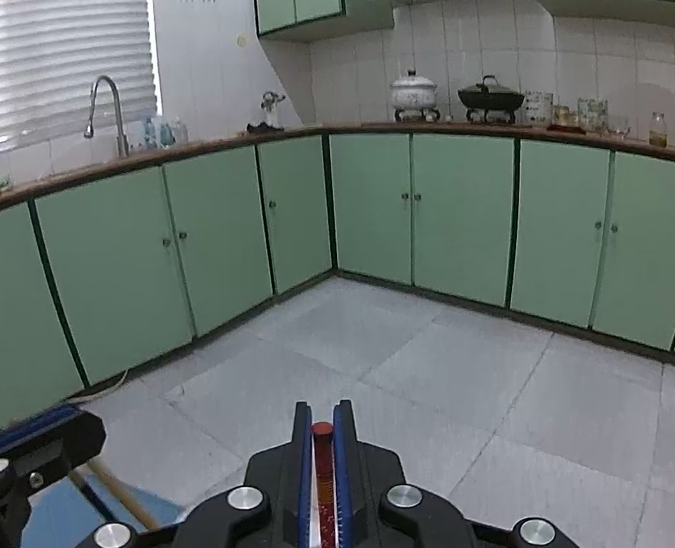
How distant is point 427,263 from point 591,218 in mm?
759

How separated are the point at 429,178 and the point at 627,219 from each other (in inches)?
32.20

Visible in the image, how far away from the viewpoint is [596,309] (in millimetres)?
1420

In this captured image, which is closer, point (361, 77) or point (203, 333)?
point (203, 333)

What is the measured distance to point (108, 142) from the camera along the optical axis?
1671mm

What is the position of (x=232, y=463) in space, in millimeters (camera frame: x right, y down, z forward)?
(-279, 504, 1047)

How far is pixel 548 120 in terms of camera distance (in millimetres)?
1433

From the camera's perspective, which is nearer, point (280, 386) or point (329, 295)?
point (280, 386)

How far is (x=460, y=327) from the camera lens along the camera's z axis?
1667mm

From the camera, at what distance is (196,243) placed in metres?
1.55

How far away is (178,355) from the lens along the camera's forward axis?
5.197 ft

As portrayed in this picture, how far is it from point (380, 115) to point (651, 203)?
1590mm

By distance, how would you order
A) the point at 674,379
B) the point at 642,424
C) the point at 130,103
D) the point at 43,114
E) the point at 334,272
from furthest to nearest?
the point at 334,272 > the point at 130,103 > the point at 43,114 > the point at 674,379 > the point at 642,424

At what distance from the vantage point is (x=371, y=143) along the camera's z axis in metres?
1.86

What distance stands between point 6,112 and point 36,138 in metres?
0.19

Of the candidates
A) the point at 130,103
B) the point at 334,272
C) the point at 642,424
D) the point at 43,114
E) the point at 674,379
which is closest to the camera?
the point at 642,424

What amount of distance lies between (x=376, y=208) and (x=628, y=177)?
3.650 ft

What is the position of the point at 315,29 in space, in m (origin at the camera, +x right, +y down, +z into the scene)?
(-0.107, -1.364, 2.109)

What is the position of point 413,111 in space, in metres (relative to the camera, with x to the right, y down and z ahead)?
(0.356, -0.764, 1.897)

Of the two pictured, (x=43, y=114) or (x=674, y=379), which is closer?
(x=674, y=379)

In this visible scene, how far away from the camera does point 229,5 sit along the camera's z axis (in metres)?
1.98

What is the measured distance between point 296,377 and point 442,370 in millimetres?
497

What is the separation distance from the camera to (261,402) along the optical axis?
4.245ft
